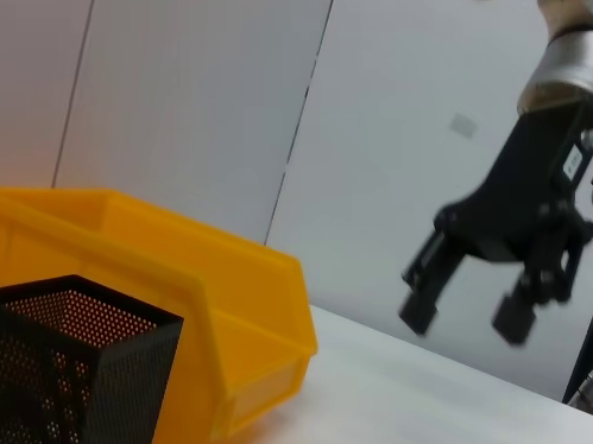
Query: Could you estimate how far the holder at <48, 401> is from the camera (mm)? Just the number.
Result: 324
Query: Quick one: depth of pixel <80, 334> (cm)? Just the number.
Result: 39.6
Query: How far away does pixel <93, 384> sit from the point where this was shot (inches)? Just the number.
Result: 12.4
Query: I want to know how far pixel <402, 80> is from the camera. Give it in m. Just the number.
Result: 0.877
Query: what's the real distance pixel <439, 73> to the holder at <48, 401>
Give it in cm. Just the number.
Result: 65.9
